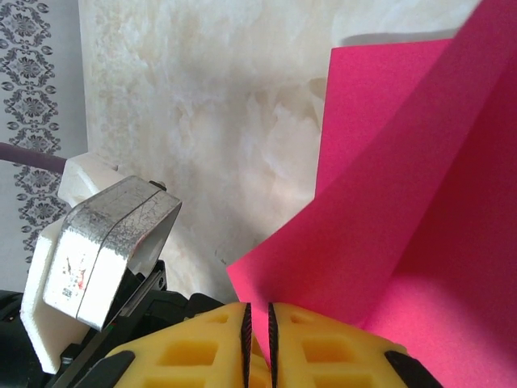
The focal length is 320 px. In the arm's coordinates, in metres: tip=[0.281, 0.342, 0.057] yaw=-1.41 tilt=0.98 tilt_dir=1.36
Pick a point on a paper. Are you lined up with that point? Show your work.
Paper: at (318, 250)
Spot straight below the gripper: (263, 316)
Gap right in the picture ≈ 0.015 m
Gap up in the picture ≈ 0.023 m
Picture right, in the arm's axes = (cos(yaw), sin(yaw)) = (cos(-1.41), sin(-1.41)) = (0.160, -0.987)
Picture up, in the arm's axes = (-sin(yaw), cos(yaw)) = (0.987, 0.160)
Move = gap right * picture right + gap up * picture up = 0.015 * (0.160, -0.987) + 0.023 * (0.987, 0.160) = (0.025, -0.011) m
Goal = tip + move = (0.281, 0.342) + (0.025, -0.011) = (0.306, 0.331) m
Length of the move = sqrt(0.025^2 + (-0.011)^2) = 0.027 m
Lined up (within 0.02 m)? 0.027 >= 0.02, so no
